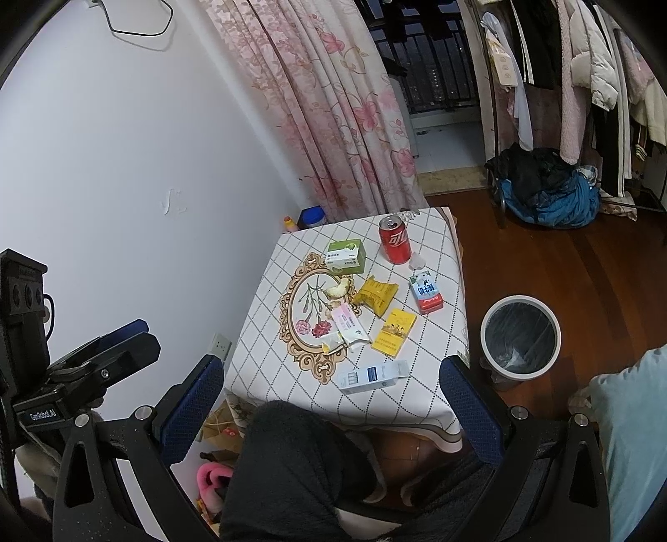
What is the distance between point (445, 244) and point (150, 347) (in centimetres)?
63.2

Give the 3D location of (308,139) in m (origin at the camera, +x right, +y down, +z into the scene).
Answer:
(-0.098, -0.650, 1.030)

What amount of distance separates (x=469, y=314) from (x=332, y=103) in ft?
3.461

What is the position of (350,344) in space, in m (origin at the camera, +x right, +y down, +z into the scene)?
(0.042, 0.128, 0.536)

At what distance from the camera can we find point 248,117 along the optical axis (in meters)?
1.112

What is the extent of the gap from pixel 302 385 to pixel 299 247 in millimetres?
444

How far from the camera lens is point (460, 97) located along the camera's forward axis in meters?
1.853

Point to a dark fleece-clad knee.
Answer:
(291, 466)

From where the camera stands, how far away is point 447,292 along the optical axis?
0.518m

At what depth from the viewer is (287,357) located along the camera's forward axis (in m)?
0.577

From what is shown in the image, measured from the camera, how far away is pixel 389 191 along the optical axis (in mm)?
1265

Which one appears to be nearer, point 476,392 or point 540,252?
point 476,392

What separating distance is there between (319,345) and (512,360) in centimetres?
66.5

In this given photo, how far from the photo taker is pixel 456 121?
2002 mm

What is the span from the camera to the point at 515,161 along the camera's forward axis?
35.61 inches

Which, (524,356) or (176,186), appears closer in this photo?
(524,356)

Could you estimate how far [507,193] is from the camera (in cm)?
96.2

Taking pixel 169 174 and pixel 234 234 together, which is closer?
pixel 169 174
